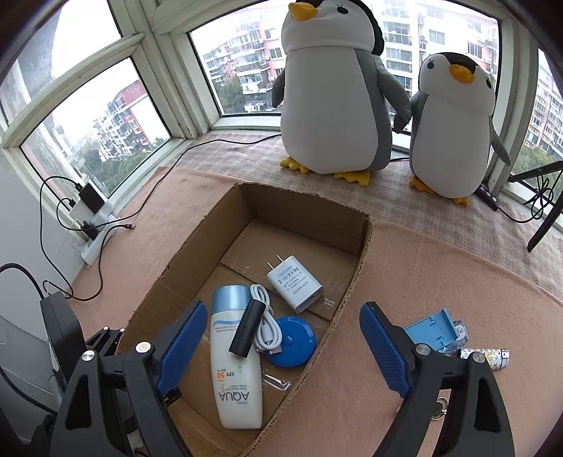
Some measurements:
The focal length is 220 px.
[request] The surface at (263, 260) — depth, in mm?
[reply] ~255 millimeters
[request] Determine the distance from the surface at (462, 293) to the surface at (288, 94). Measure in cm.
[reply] ~34.1 centimeters
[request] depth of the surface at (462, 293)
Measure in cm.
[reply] ~18.0 centimeters
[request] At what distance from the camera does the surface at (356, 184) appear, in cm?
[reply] ~30.6 centimeters
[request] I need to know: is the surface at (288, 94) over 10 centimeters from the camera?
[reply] yes
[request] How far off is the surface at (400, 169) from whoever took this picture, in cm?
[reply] ~30.7 centimeters
